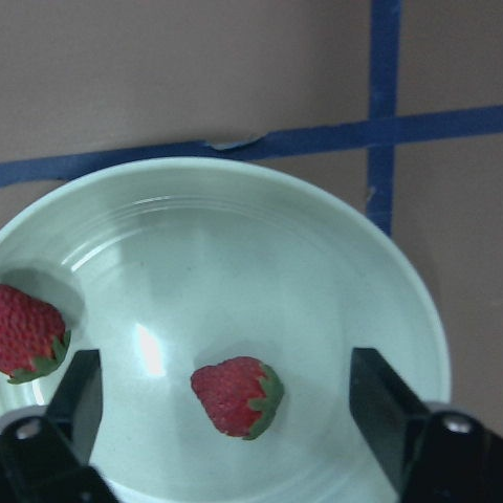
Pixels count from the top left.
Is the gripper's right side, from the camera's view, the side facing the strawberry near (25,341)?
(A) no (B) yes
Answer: (A)
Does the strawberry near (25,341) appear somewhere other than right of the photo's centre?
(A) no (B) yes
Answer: (B)
